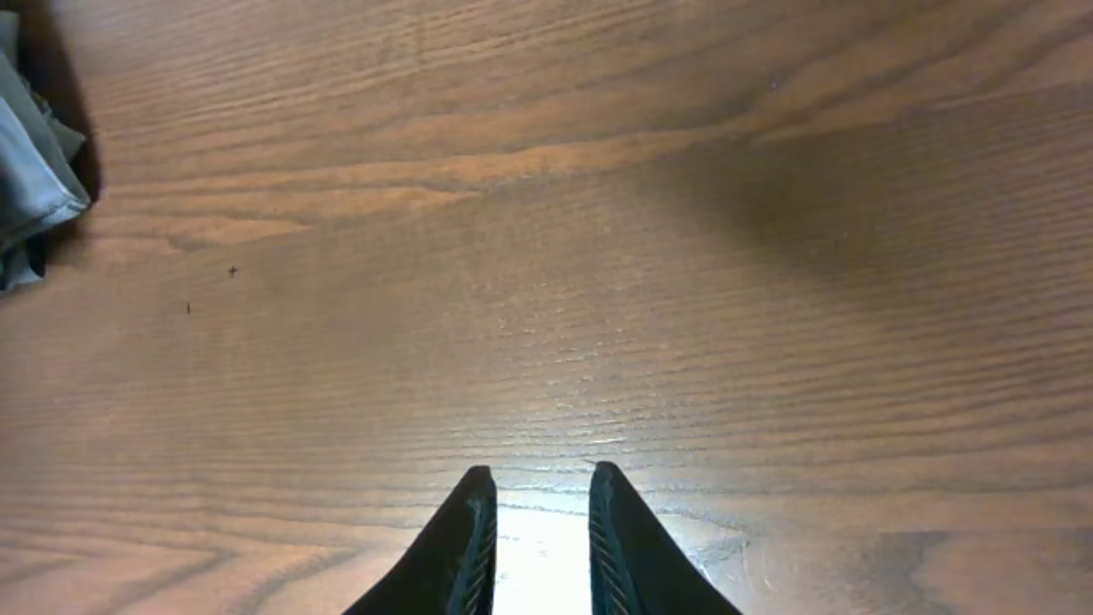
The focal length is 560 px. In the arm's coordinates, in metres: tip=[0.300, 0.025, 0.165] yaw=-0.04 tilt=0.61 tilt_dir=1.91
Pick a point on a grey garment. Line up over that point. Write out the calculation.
Grey garment: at (43, 195)
Going straight down, the gripper lands at: (635, 426)
Error right in the image ≈ -0.361 m
Error up in the image ≈ 0.134 m
Image right, in the arm's axes = (cos(yaw), sin(yaw)) = (cos(-0.04), sin(-0.04)) = (0.999, -0.040)
Image up, in the arm's axes = (-sin(yaw), cos(yaw)) = (0.040, 0.999)
Move = error right × image right + error up × image up = -0.361 × (0.999, -0.040) + 0.134 × (0.040, 0.999) = (-0.355, 0.148) m
New position = tip + move = (0.300, 0.025) + (-0.355, 0.148) = (-0.055, 0.173) m
Length of the move = √((-0.355)² + 0.148²) = 0.385 m
Already lined up (within 0.02 m)? 0.385 ≥ 0.02, so no
